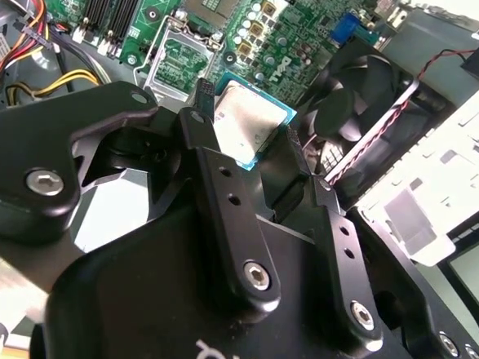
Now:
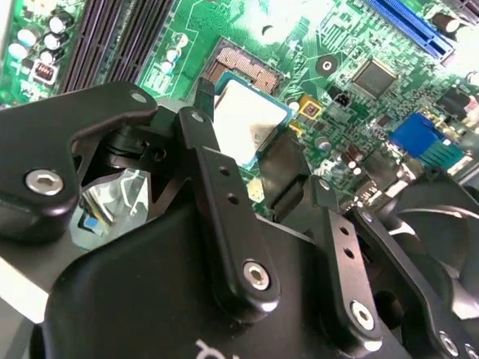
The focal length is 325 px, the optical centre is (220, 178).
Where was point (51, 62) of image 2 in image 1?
out of view
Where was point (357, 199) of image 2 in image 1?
hidden
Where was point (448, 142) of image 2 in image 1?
[371, 32]
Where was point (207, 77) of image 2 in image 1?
out of view
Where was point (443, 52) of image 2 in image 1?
out of view
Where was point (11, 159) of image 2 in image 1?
on the gripper
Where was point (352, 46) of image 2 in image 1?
out of view
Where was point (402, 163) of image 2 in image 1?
hidden
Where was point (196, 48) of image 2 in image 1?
out of view
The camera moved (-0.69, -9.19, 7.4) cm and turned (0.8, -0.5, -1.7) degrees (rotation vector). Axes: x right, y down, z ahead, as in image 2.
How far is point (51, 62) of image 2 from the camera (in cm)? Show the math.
In image 1: out of view, so can't triangulate
Estimated depth ≈ 16.5 cm
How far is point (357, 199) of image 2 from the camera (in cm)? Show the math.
In image 1: hidden, so can't triangulate
Estimated depth ≈ 23.9 cm
